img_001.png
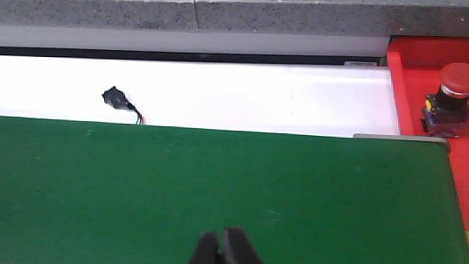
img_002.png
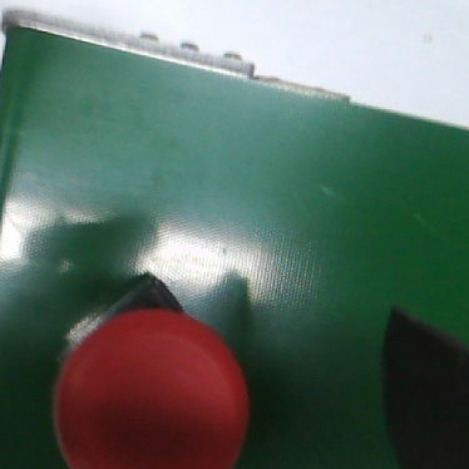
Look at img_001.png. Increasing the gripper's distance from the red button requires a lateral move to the left.
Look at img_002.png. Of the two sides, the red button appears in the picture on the left.
